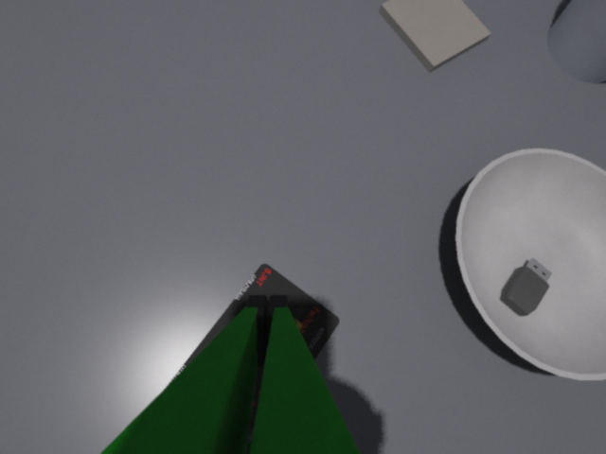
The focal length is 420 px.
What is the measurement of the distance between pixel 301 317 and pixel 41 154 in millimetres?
170

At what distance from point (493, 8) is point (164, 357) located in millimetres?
340

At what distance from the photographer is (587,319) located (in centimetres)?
24.7

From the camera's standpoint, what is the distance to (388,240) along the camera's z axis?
250mm

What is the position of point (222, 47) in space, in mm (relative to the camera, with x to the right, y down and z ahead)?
(-52, -117, 271)

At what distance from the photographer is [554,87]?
308 millimetres

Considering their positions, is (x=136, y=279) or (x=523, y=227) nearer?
(x=136, y=279)

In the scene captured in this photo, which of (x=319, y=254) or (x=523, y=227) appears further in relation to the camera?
(x=523, y=227)

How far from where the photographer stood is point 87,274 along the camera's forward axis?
216mm

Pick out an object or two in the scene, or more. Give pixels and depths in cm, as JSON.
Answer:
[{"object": "bowl", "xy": [550, 231], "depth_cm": 26.5}, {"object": "tile", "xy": [435, 28], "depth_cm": 29.7}, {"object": "plug", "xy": [526, 288], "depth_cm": 23.9}]

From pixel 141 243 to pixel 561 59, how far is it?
322 mm

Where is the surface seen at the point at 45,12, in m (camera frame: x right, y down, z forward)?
(-0.160, -0.133, 0.258)

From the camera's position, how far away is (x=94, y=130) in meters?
0.240

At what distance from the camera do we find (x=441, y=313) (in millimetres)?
241

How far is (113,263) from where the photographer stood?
220 millimetres

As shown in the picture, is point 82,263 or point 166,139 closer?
point 82,263

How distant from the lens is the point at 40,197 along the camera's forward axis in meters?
0.224

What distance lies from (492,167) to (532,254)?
63 mm
